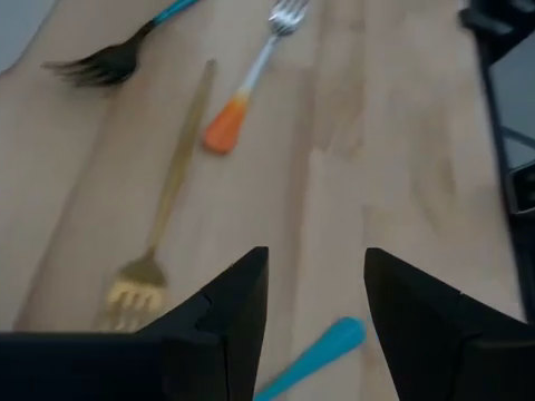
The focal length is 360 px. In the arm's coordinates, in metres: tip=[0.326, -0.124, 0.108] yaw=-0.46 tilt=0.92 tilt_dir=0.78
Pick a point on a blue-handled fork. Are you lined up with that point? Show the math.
Blue-handled fork: at (101, 70)
Going straight down, the gripper lands at: (229, 329)
Offset right in the image ≈ -0.100 m
Offset up in the image ≈ 0.152 m
Image right, in the arm's axes = (cos(yaw), sin(yaw)) = (cos(-0.46), sin(-0.46)) = (0.896, -0.444)
Image up, in the arm's axes = (-sin(yaw), cos(yaw)) = (0.444, 0.896)
Move = offset right × image right + offset up × image up = -0.100 × (0.896, -0.444) + 0.152 × (0.444, 0.896) = (-0.022, 0.181) m
New position = tip + move = (0.326, -0.124) + (-0.022, 0.181) = (0.304, 0.057) m
Length of the move = √((-0.022)² + 0.181²) = 0.182 m
Lined up (within 0.02 m)? 0.182 ≥ 0.02, so no
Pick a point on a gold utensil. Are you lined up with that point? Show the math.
Gold utensil: at (136, 293)
Going straight down, the gripper lands at: (229, 329)
Offset right in the image ≈ -0.052 m
Offset up in the image ≈ 0.015 m
Image right, in the arm's axes = (cos(yaw), sin(yaw)) = (cos(-0.46), sin(-0.46)) = (0.896, -0.444)
Image up, in the arm's axes = (-sin(yaw), cos(yaw)) = (0.444, 0.896)
Move = offset right × image right + offset up × image up = -0.052 × (0.896, -0.444) + 0.015 × (0.444, 0.896) = (-0.040, 0.037) m
New position = tip + move = (0.326, -0.124) + (-0.040, 0.037) = (0.286, -0.087) m
Length of the move = √((-0.040)² + 0.037²) = 0.054 m
Lined up (within 0.02 m)? 0.054 ≥ 0.02, so no
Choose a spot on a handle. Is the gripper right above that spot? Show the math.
Handle: at (342, 339)
Going straight down, the gripper lands at: (229, 329)
Offset right in the image ≈ 0.070 m
Offset up in the image ≈ -0.002 m
Image right, in the arm's axes = (cos(yaw), sin(yaw)) = (cos(-0.46), sin(-0.46)) = (0.896, -0.444)
Image up, in the arm's axes = (-sin(yaw), cos(yaw)) = (0.444, 0.896)
Move = offset right × image right + offset up × image up = 0.070 × (0.896, -0.444) + (-0.002) × (0.444, 0.896) = (0.062, -0.033) m
New position = tip + move = (0.326, -0.124) + (0.062, -0.033) = (0.388, -0.157) m
Length of the move = √(0.062² + (-0.033)²) = 0.070 m
Lined up (within 0.02 m)? 0.070 ≥ 0.02, so no
